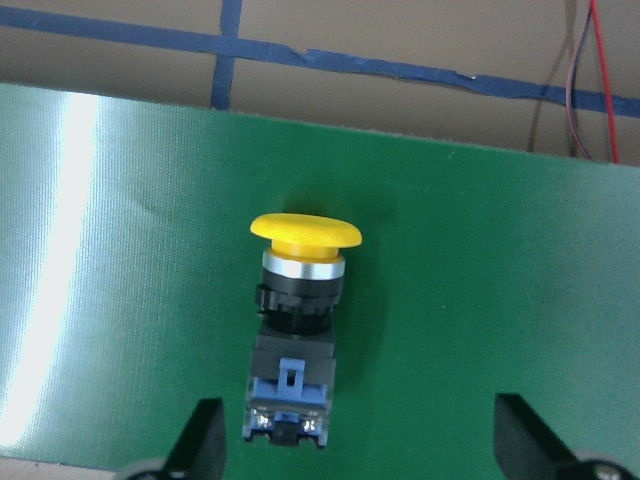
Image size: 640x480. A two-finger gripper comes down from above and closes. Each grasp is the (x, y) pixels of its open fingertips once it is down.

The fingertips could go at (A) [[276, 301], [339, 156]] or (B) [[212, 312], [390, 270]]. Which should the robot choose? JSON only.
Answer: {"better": "B", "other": "finger_hits_object"}

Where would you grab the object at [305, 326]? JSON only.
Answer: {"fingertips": [[224, 309], [366, 330]]}

